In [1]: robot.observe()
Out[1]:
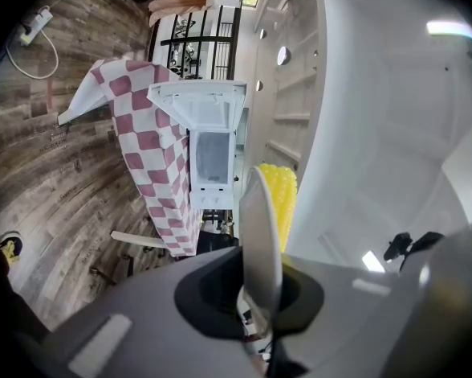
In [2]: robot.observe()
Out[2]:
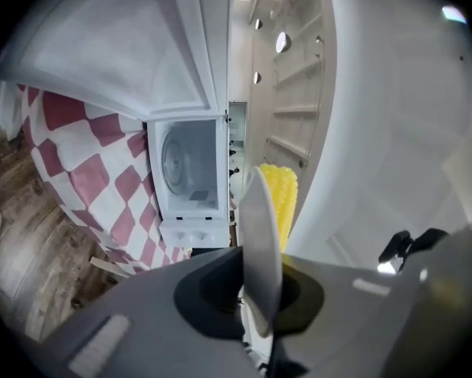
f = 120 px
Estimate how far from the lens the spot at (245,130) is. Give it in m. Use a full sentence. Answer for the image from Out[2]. From the lens, the spot at (245,130) is about 5.134 metres away.
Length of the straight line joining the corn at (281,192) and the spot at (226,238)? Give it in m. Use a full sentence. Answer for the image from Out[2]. A string stretched from the corn at (281,192) to the spot at (226,238) would measure 0.356 metres.
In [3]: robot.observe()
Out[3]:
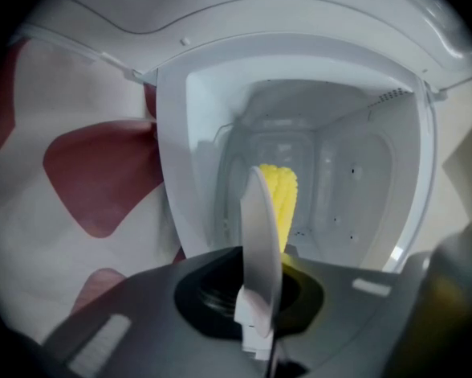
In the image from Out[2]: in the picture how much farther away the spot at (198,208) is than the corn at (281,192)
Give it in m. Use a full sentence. Compared with the corn at (281,192), the spot at (198,208) is farther from the lens by 0.307 metres.
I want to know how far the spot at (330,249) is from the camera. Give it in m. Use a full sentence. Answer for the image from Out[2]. Seen from the camera, the spot at (330,249) lies at a depth of 2.378 metres.
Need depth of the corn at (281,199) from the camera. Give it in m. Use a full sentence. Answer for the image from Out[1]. The corn at (281,199) is at a depth of 0.107 metres.
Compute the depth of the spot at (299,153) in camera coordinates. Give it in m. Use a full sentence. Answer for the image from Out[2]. The camera sees the spot at (299,153) at a depth of 3.548 metres.
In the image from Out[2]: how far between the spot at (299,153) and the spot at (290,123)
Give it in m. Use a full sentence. The distance separating the spot at (299,153) and the spot at (290,123) is roughly 1.327 metres.
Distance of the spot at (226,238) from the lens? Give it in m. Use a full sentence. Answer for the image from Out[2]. The range from the camera to the spot at (226,238) is 0.408 metres.
